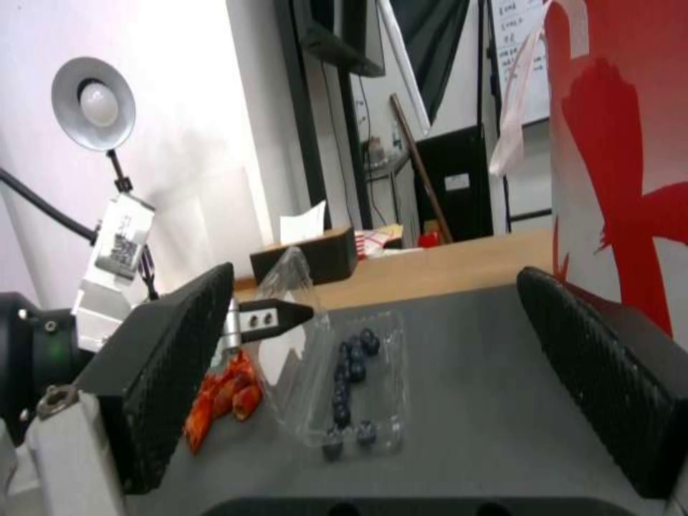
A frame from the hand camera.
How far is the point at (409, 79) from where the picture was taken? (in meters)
1.188 m
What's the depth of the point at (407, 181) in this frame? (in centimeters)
272.3 cm
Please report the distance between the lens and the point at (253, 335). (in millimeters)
323 mm
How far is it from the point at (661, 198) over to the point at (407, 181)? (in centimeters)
258.0 cm
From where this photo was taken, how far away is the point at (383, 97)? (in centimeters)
262.2 cm
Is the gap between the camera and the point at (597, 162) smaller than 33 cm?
Yes
